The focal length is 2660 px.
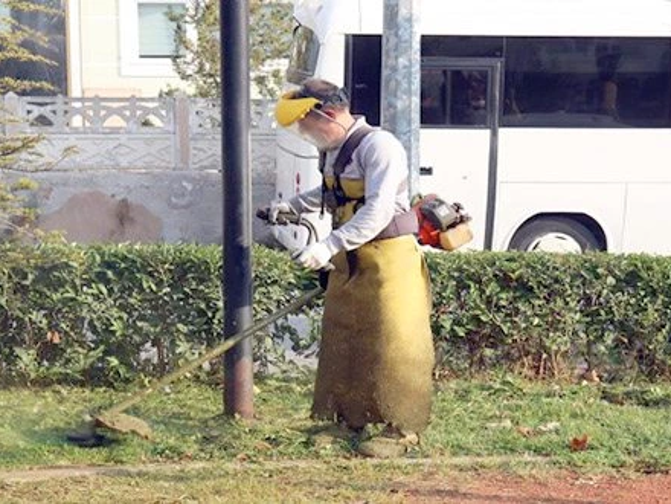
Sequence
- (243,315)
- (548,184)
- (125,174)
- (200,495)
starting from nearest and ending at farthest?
(200,495) < (243,315) < (548,184) < (125,174)

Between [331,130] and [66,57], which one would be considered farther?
[66,57]

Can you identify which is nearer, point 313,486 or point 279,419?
point 313,486

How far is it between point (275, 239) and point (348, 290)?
19.5 m

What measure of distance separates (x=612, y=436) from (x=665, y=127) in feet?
49.1

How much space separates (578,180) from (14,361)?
13.1 meters

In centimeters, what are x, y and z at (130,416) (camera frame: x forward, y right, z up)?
(1352, -104, -83)

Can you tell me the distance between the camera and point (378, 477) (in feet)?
38.5

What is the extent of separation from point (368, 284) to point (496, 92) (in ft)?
50.4

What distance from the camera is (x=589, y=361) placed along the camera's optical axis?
15.9 metres

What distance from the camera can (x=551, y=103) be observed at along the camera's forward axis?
90.8 feet

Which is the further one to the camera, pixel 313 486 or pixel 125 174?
pixel 125 174

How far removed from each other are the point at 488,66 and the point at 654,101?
1.88 meters

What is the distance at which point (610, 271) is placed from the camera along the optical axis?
15.8 m

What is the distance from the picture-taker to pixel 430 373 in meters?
12.6

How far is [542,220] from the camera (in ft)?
91.6

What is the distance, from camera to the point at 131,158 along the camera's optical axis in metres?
33.1

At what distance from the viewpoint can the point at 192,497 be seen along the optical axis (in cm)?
1113

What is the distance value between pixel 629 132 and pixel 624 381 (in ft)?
39.7

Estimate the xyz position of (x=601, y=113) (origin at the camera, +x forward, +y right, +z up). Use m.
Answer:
(27.80, 2.78, 1.44)

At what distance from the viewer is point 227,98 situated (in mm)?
13268

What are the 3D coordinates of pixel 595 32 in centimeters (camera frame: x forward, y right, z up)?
(2758, 269, 226)

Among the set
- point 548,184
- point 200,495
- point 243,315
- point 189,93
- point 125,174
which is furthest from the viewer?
point 189,93
